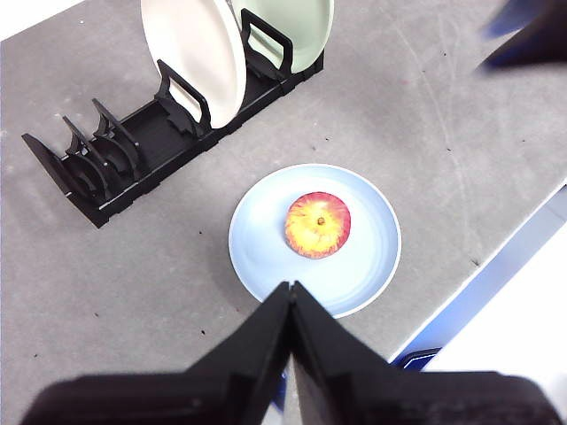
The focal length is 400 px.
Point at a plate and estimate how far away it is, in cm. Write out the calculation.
Location: (347, 279)
Edges: (232, 219), (398, 255)
Apparent size = √((398 − 232)² + (255 − 219)²) = 170 px
Physical size ≈ 20.1 cm
Distance from the camera = focal length × physical size ÷ apparent size = 400 × 20.1 ÷ 170 = 47.3 cm
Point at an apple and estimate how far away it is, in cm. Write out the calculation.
Location: (317, 220)
Edges: (318, 192), (318, 258)
Apparent size = 258 − 192 = 66 px
Physical size ≈ 8.1 cm
Distance from the camera = focal length × physical size ÷ apparent size = 400 × 8.1 ÷ 66 = 49.1 cm
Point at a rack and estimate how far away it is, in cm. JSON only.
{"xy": [115, 176], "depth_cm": 52.6}
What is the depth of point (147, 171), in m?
0.521
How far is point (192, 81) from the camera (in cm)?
55.4
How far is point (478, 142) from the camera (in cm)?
55.0
